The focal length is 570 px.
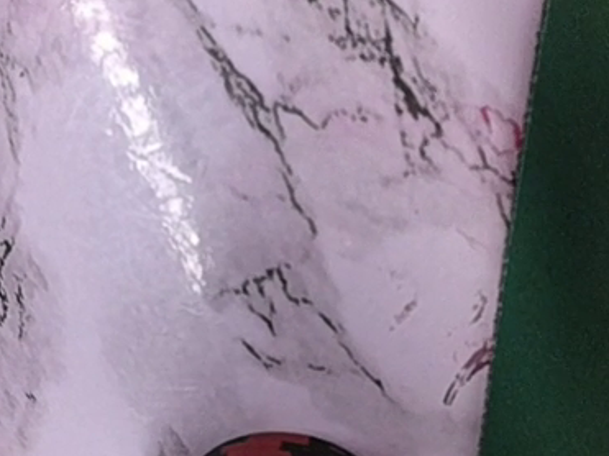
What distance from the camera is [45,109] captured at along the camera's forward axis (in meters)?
0.082

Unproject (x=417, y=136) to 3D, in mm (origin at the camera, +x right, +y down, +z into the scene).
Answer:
(16, -13, 78)

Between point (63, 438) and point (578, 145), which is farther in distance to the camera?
point (63, 438)

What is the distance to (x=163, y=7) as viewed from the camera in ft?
0.252

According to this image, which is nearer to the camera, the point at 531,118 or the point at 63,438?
the point at 531,118

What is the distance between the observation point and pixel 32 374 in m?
0.094

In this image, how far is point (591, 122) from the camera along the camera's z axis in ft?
0.240

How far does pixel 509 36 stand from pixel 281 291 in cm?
5.0

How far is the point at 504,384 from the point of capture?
83 mm

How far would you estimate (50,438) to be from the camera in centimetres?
9.7

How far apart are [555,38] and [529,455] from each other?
0.066 m

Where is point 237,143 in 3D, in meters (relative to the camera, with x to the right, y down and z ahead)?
(-0.010, -0.012, 0.081)

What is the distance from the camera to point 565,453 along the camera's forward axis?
8.5cm

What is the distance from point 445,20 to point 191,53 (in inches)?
1.43

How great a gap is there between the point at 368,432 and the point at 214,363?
0.092 feet

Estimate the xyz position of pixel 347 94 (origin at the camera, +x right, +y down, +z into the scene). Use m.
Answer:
(0.006, -0.019, 0.078)

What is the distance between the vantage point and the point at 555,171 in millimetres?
75

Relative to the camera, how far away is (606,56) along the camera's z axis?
0.232ft

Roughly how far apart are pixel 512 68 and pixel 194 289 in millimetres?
58
